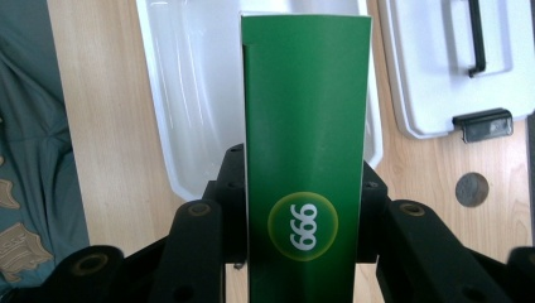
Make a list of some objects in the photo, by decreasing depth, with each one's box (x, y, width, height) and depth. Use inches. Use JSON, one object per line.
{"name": "white plastic container", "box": [138, 0, 244, 201], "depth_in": 13.1}
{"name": "white plastic container", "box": [379, 0, 156, 139], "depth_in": 13.0}

